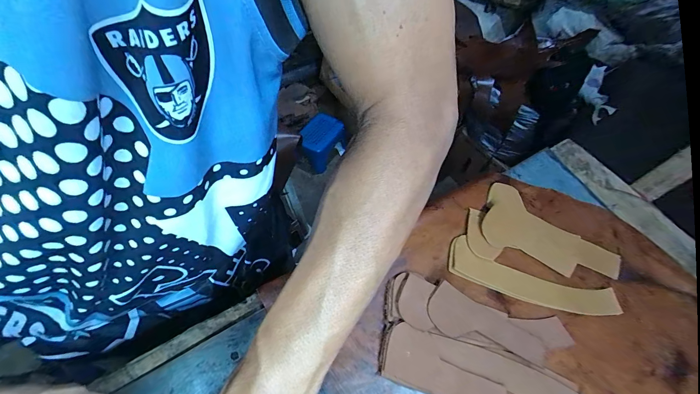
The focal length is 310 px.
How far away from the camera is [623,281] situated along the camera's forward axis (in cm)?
42.1

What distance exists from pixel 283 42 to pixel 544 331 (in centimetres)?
40.9

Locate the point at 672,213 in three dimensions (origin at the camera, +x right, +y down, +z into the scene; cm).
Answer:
(51.6, 2.6, 49.9)

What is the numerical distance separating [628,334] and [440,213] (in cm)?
26.7

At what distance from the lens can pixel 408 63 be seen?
6.84 inches

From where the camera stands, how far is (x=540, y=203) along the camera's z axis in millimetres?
469

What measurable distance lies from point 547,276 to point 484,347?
140 mm

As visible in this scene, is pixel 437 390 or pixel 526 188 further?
pixel 526 188

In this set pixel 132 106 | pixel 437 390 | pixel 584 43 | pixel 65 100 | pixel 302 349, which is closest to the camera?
pixel 65 100

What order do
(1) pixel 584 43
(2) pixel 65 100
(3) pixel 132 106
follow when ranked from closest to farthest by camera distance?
(2) pixel 65 100 < (3) pixel 132 106 < (1) pixel 584 43

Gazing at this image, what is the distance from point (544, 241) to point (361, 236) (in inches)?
13.94

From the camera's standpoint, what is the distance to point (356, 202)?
19.5cm

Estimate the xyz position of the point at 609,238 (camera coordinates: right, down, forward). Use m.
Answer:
(0.370, 0.059, 0.445)

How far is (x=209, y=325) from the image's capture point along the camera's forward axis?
338 millimetres

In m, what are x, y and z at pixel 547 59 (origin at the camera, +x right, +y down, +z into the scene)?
(0.761, -0.530, 1.203)

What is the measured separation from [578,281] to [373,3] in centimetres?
43.9

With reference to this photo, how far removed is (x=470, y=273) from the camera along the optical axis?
0.40 metres

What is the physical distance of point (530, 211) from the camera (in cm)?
47.0

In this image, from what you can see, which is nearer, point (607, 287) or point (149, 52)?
point (149, 52)

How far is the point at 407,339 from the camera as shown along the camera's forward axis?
0.34 m

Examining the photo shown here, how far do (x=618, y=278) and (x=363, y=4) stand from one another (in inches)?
19.51

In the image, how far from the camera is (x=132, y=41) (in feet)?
0.46
